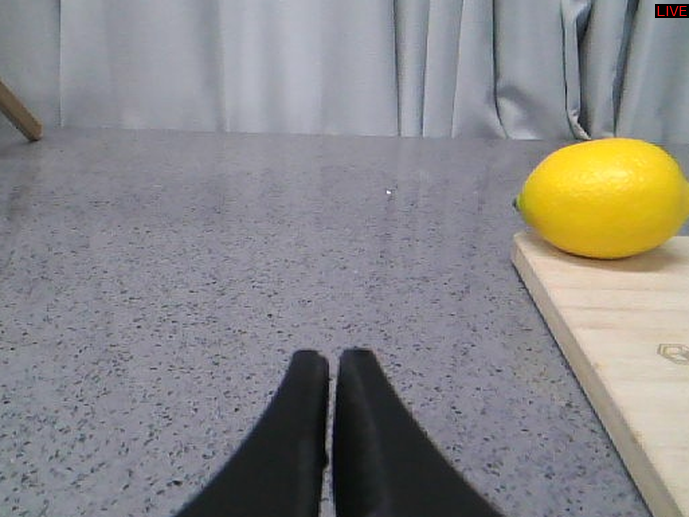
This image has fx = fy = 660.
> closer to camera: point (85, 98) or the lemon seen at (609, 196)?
The lemon seen at (609, 196)
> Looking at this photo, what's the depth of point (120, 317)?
13.6 in
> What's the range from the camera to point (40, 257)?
16.2 in
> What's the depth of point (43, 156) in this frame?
24.2 in
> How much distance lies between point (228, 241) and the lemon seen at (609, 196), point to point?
9.3 in
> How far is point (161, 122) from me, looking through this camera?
28.3 in
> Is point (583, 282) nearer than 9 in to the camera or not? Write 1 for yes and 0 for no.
0
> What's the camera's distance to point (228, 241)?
17.4 in
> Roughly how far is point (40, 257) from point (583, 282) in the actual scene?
12.5 in
